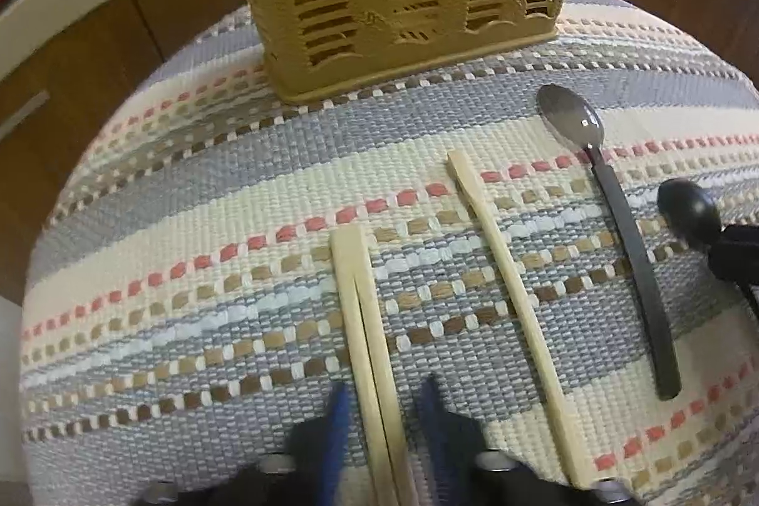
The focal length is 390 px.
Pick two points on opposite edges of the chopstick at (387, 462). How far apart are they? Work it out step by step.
Real span ≈ 1.3 cm
Endpoints: (370, 466), (408, 458)
Span in the image = √((408 − 370)² + (466 − 458)²) = 39 px
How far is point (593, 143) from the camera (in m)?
0.161
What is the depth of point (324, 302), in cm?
14.3
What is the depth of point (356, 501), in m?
0.119
